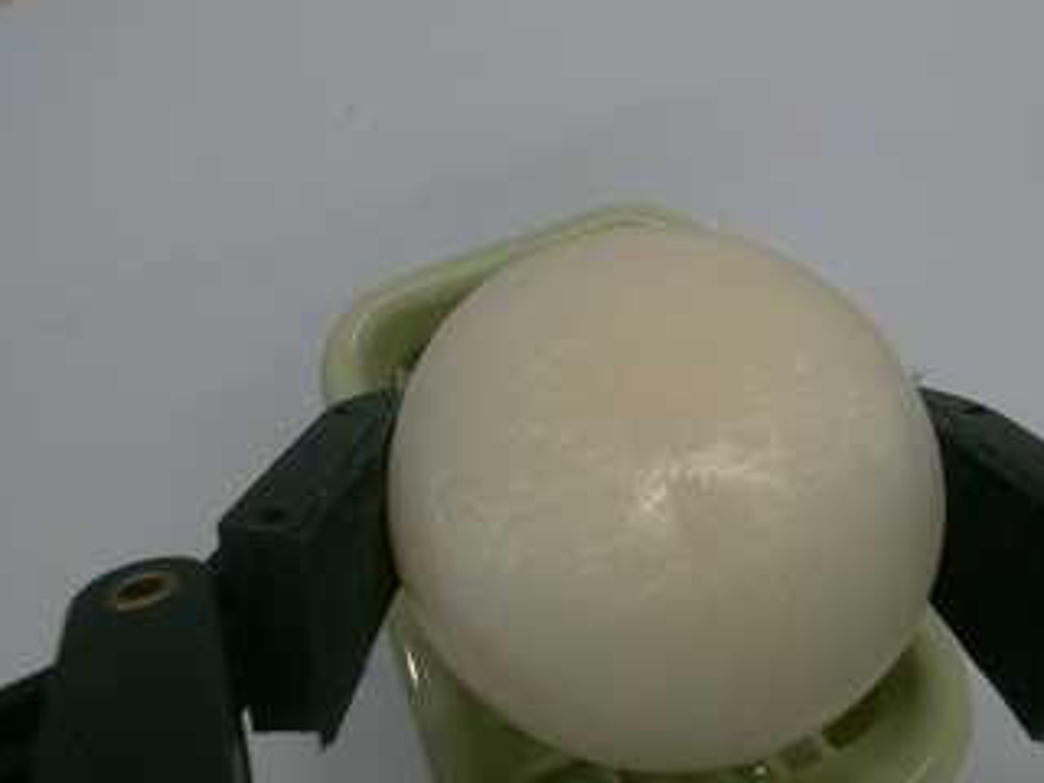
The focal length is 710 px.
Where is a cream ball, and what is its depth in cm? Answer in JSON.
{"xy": [667, 497], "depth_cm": 6.8}
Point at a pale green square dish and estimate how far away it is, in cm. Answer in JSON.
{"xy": [898, 742], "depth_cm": 10.9}
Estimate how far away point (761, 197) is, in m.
0.190
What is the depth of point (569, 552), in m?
0.068
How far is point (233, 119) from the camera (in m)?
0.207
